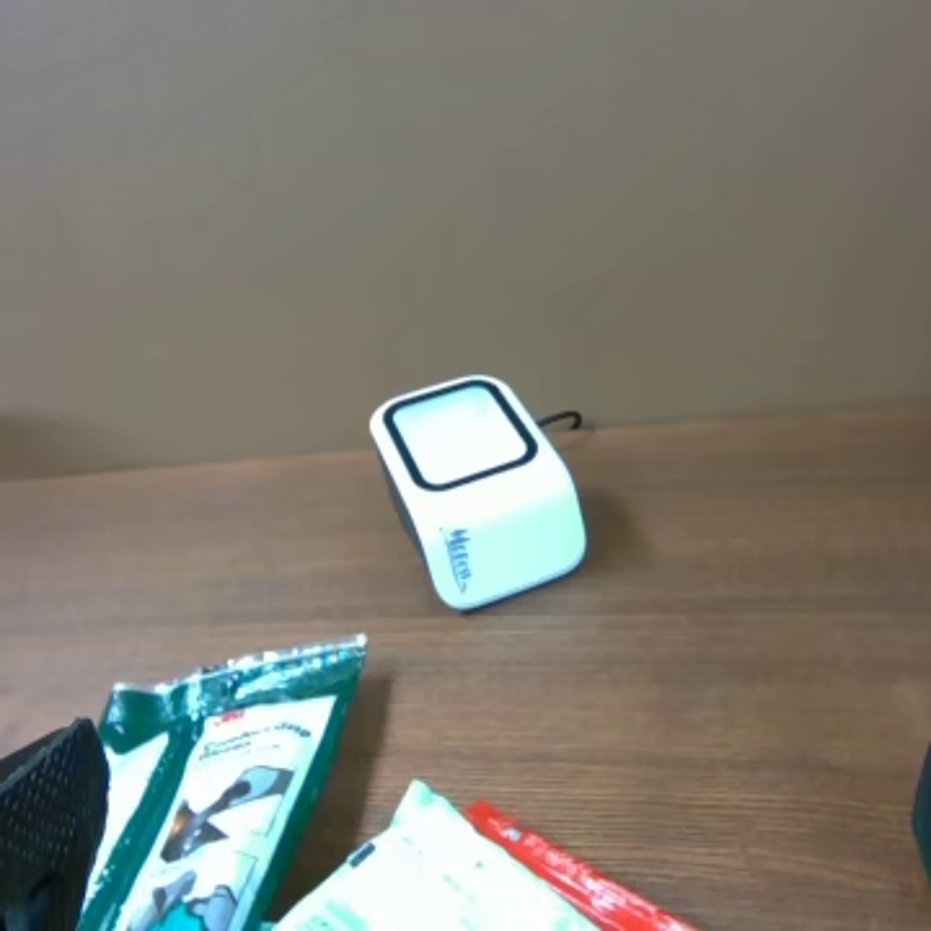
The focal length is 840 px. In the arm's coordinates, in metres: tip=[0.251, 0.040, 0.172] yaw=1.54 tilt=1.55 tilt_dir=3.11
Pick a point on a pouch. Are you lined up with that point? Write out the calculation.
Pouch: pixel (443, 877)
Where the gripper would land if it went straight down: below the image
Gap right in the image ~ -0.052 m
Gap up in the image ~ 0.117 m
Image right, in the arm's axes = (cos(yaw), sin(yaw)) = (cos(1.54), sin(1.54)) = (0.031, 1.000)
Image up, in the arm's axes = (-sin(yaw), cos(yaw)) = (-1.000, 0.031)
Move = gap right * image right + gap up * image up = -0.052 * (0.031, 1.000) + 0.117 * (-1.000, 0.031) = (-0.119, -0.048) m
New position = tip + move = (0.251, 0.040) + (-0.119, -0.048) = (0.132, -0.008) m
Length of the move = sqrt((-0.119)**2 + (-0.048)**2) = 0.128 m
Lined up (within 0.02 m)? 0.128 >= 0.02, so no
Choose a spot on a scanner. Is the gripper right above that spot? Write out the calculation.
Scanner: pixel (479, 492)
Where the gripper would land if it went straight down: below the image
Gap right in the image ~ -0.041 m
Gap up in the image ~ 0.322 m
Image right, in the arm's axes = (cos(yaw), sin(yaw)) = (cos(1.54), sin(1.54)) = (0.031, 1.000)
Image up, in the arm's axes = (-sin(yaw), cos(yaw)) = (-1.000, 0.031)
Move = gap right * image right + gap up * image up = -0.041 * (0.031, 1.000) + 0.322 * (-1.000, 0.031) = (-0.323, -0.031) m
New position = tip + move = (0.251, 0.040) + (-0.323, -0.031) = (-0.072, 0.009) m
Length of the move = sqrt((-0.323)**2 + (-0.031)**2) = 0.324 m
Lined up (within 0.02 m)? 0.324 >= 0.02, so no
